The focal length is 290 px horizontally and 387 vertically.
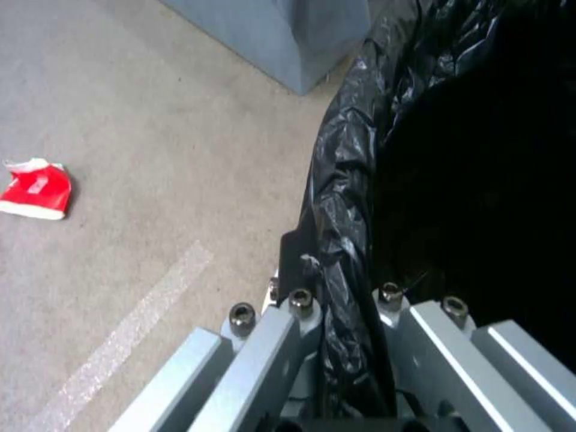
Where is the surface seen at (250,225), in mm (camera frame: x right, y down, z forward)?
(-65, 8, 531)

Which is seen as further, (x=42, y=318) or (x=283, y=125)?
(x=283, y=125)

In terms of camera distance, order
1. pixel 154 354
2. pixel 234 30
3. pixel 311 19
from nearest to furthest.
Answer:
pixel 154 354 → pixel 311 19 → pixel 234 30

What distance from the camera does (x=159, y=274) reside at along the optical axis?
499 millimetres

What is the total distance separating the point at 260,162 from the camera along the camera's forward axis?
59.5 cm

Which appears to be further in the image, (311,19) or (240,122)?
(240,122)

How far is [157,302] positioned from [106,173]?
0.902ft

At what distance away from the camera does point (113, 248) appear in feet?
1.73

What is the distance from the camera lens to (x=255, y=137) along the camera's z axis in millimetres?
627

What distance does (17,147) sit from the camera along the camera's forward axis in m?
0.66

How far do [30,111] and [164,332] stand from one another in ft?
2.01

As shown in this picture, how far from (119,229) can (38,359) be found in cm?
18.9

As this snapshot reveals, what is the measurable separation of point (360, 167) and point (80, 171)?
68.4cm

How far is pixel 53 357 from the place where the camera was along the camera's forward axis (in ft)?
1.47

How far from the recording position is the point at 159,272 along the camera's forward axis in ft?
1.64

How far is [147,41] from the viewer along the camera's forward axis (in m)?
0.82

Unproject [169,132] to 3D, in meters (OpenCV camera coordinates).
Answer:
(-0.259, -0.144, 0.651)

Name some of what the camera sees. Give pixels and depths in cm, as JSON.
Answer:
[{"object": "flattened red-and-white carton", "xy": [35, 191], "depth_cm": 56.8}]
